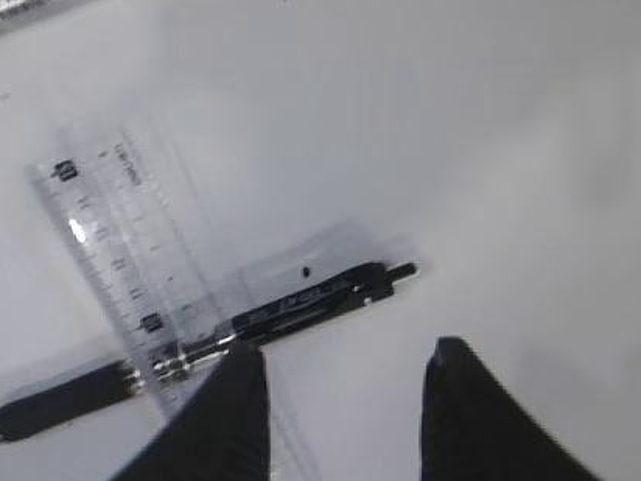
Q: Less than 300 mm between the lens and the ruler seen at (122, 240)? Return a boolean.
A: true
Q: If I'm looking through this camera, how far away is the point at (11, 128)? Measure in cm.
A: 22.6
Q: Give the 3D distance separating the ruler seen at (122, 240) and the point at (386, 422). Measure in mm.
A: 102
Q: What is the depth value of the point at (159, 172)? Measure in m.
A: 0.231
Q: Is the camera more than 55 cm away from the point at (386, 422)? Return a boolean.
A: false
